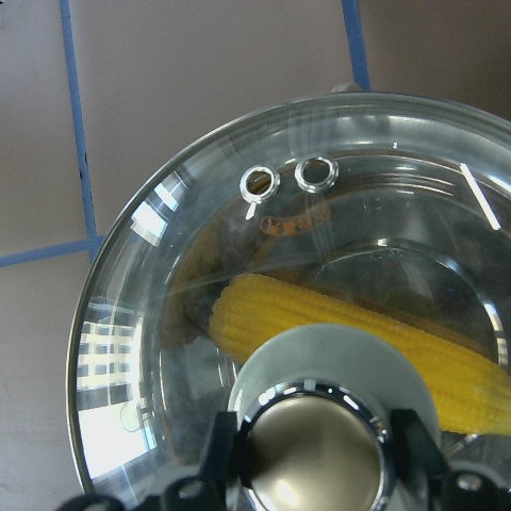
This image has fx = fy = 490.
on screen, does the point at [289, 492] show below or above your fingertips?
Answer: below
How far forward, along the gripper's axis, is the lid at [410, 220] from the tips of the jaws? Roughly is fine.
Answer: ~7 centimetres
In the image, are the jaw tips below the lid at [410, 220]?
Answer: yes
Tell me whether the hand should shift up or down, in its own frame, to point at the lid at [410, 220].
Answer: up
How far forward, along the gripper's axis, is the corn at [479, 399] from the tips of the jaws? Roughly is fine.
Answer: ~6 centimetres
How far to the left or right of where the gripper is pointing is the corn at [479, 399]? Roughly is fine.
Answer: 8 centimetres right
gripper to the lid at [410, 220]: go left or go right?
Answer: right
